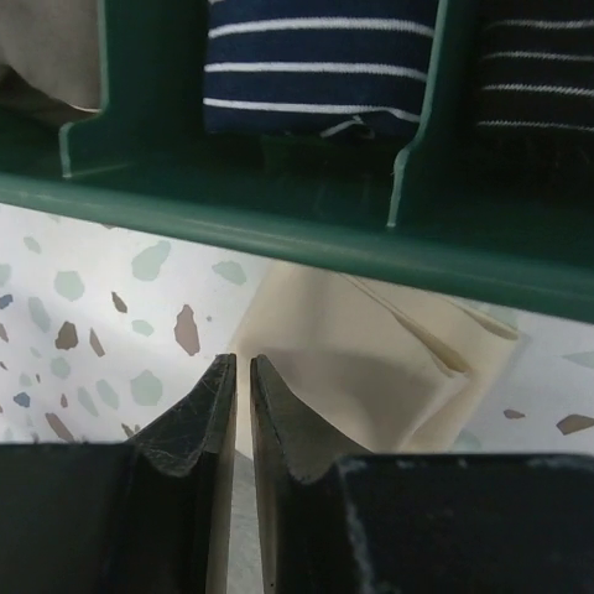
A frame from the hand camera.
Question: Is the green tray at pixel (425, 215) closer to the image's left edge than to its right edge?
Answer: no

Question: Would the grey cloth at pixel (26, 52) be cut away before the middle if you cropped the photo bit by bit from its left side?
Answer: yes

